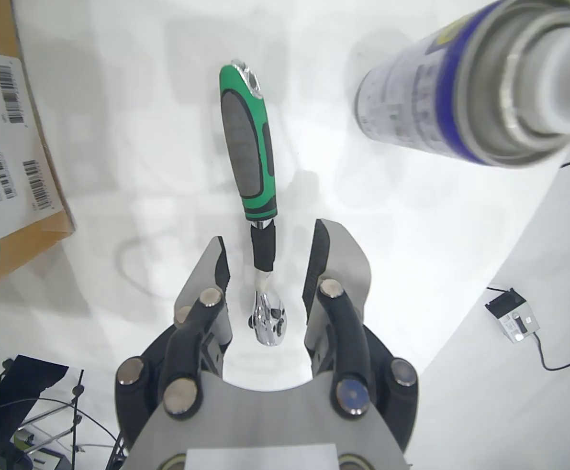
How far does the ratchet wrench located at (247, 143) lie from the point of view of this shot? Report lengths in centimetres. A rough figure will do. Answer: approx. 12 centimetres
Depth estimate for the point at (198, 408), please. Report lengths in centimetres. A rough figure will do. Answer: approx. 6 centimetres
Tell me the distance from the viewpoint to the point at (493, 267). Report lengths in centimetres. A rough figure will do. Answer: approx. 19 centimetres
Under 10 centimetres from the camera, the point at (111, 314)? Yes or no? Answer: no
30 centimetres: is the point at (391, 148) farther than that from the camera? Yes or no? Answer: no
